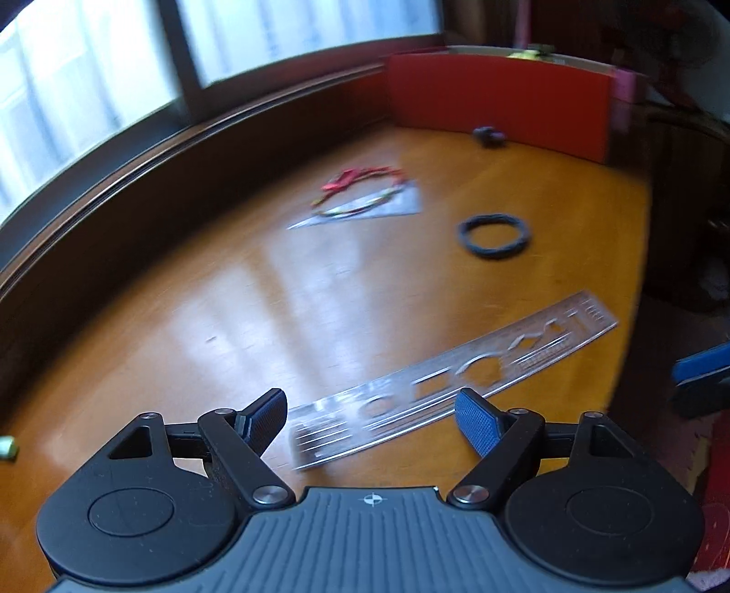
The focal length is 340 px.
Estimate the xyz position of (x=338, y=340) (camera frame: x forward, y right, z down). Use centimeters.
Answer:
(20.9, -2.1, 1.7)

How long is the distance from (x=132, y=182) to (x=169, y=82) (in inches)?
7.55

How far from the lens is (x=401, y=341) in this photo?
0.661ft

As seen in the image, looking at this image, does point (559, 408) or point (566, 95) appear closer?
point (559, 408)

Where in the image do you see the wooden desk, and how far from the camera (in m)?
(273, 297), 0.246 m

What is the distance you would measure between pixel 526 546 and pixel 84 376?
0.336 meters

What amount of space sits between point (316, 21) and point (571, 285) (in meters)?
0.781

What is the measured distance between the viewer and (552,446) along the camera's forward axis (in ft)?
0.289

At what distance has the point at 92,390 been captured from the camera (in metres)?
0.210

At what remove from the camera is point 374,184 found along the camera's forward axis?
0.342 meters

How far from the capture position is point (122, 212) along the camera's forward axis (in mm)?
288

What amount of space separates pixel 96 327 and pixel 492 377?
14.05 inches

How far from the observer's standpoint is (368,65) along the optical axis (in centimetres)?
53.6

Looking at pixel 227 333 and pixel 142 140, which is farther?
pixel 142 140

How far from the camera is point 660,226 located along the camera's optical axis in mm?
834

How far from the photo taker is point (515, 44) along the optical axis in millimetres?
723

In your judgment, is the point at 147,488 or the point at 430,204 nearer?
the point at 147,488

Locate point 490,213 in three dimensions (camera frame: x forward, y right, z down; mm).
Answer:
(280, 103, -86)

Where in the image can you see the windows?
(91, 82)
